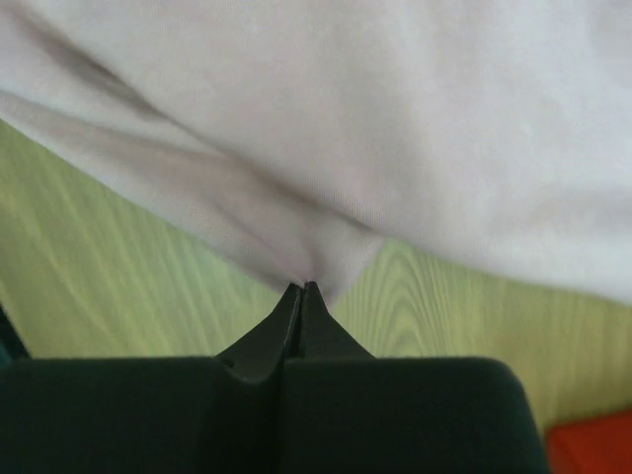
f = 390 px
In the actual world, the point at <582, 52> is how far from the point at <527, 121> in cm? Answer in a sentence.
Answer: The segment joining the point at <582, 52> and the point at <527, 121> has a length of 3.2 centimeters.
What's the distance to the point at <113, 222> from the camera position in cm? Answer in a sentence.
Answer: Measured from the camera, the point at <113, 222> is 16.8 centimeters away.
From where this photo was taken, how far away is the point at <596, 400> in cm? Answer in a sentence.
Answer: The point at <596, 400> appears at a camera distance of 24.3 centimeters.
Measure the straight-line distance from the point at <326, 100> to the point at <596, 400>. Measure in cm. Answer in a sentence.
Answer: The Euclidean distance from the point at <326, 100> to the point at <596, 400> measures 25.2 centimeters.
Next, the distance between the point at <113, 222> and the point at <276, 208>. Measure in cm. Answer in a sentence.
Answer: In the real scene, the point at <113, 222> and the point at <276, 208> are separated by 7.3 centimeters, point to point.
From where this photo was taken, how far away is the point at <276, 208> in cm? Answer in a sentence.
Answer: The z-distance from the camera to the point at <276, 208> is 16.0 centimeters.
